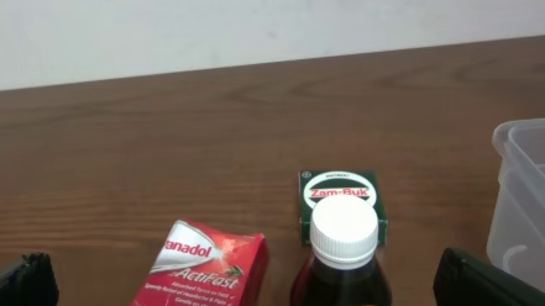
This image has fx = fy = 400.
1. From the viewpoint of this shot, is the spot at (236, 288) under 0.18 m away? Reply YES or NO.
NO
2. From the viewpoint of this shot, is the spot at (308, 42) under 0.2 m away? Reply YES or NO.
NO
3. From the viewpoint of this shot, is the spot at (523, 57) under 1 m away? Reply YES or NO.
YES
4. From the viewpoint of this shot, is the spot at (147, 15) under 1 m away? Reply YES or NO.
YES
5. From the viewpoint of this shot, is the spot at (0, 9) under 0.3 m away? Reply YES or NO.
NO
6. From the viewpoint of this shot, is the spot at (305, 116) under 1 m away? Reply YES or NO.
YES
